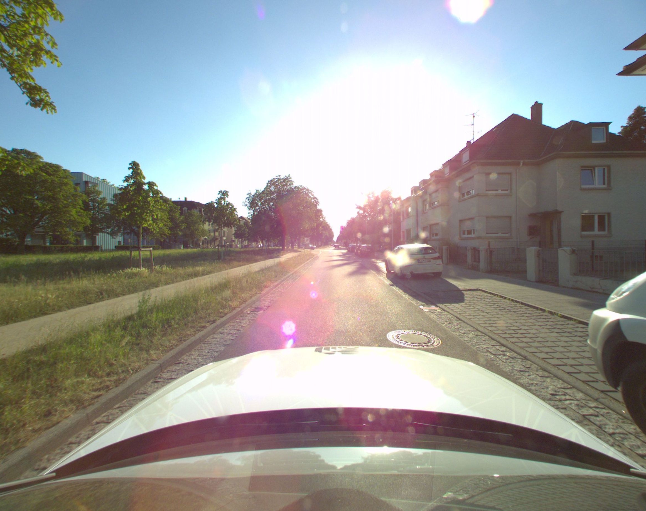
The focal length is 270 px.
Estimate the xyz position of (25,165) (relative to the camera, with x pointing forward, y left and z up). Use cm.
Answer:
(644, 686, 206)

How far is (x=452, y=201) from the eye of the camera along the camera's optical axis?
74.2 feet

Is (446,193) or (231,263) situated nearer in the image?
(231,263)

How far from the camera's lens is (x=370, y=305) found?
6.44 metres

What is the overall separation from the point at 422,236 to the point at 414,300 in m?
22.4

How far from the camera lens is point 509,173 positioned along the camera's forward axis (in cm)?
1836

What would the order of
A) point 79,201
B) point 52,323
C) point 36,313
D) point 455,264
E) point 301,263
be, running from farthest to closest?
point 79,201
point 301,263
point 455,264
point 36,313
point 52,323

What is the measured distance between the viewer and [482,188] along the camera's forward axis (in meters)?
18.3

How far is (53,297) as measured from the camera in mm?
6393

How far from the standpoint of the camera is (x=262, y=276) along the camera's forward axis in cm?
1155

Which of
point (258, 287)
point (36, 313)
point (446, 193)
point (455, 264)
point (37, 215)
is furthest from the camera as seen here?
point (37, 215)

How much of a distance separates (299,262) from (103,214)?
35.0 metres

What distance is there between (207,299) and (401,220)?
3750 cm

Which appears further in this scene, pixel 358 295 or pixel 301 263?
pixel 301 263

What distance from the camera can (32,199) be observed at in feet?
85.9

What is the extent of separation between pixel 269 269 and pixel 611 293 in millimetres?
13191

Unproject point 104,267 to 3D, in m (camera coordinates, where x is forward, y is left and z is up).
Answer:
(11.26, 8.77, -0.46)

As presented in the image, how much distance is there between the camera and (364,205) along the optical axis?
65016 millimetres

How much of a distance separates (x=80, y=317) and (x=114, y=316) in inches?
18.5

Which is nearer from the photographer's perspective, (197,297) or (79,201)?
(197,297)

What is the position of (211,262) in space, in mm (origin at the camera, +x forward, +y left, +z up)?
(17121, 6892, -420)

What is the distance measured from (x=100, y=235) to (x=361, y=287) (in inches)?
2576

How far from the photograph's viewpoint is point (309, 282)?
1045cm
